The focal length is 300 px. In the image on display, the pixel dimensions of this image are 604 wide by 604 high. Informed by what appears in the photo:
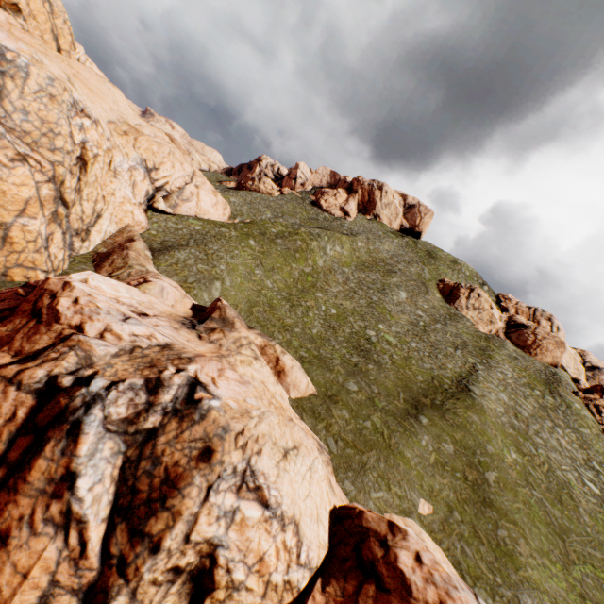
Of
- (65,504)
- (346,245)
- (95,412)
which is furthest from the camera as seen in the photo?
(346,245)

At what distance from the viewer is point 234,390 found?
1298 centimetres

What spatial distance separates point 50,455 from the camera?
360 inches

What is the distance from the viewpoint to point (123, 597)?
8180 millimetres

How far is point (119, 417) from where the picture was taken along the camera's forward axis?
10.4m

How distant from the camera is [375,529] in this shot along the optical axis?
11.6 metres

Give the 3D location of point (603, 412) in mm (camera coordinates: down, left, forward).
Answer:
(14894, -40499, 40562)

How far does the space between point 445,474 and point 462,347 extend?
1054 inches

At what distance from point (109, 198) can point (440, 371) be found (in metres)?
40.1

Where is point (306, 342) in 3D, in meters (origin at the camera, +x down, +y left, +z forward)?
(4.25, -0.45, 32.00)

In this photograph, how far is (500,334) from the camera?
5519cm

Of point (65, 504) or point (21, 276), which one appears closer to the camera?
point (65, 504)

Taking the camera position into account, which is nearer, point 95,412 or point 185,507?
point 185,507

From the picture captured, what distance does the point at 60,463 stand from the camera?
9047 millimetres

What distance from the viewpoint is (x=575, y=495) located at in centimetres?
2552

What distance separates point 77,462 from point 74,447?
464 mm

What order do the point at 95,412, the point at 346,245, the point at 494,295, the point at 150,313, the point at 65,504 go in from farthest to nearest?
the point at 494,295, the point at 346,245, the point at 150,313, the point at 95,412, the point at 65,504

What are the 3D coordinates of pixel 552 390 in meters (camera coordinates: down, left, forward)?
(12.18, -34.59, 41.69)

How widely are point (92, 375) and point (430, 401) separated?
28.0 m

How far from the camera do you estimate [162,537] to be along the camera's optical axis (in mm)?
8828

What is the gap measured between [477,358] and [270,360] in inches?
1298

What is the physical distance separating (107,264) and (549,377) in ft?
195

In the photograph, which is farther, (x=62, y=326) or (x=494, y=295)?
(x=494, y=295)
